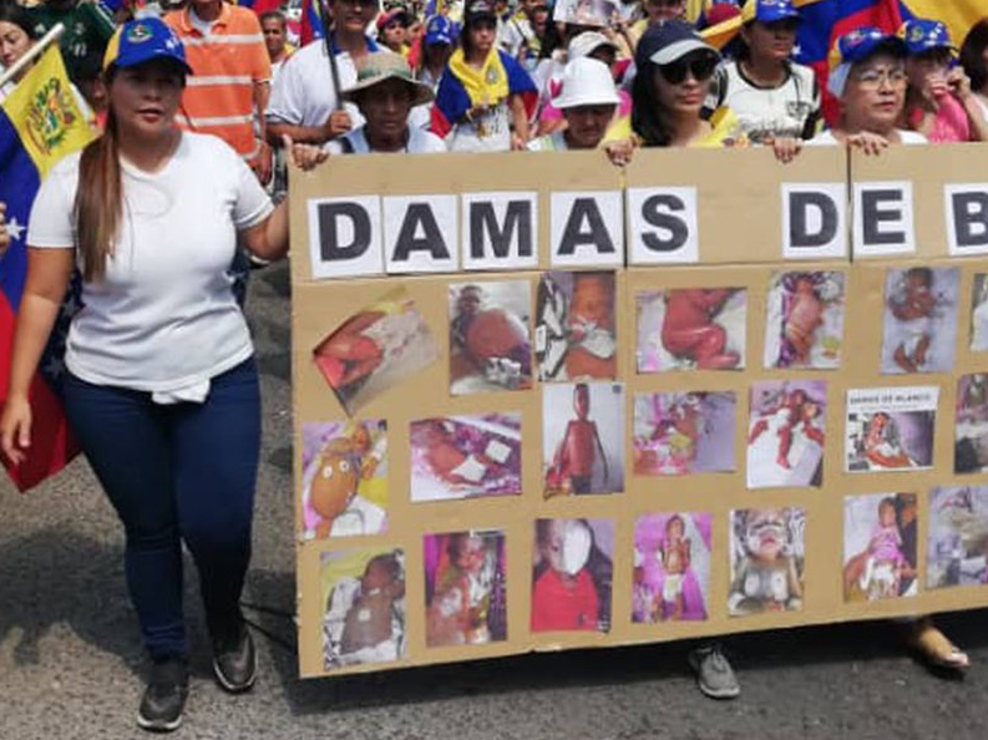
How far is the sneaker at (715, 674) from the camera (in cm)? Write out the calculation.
Edges: (705, 641), (724, 700)
Actual size across the line of sight ≈ 16.9 cm
Size in the image = √((724 − 705)² + (700 − 641)²) = 62 px
Focal length ≈ 1410 px
Distance from the camera = focal length × actual size ÷ size in the image = 1410 × 16.9 ÷ 62 = 384.3 cm
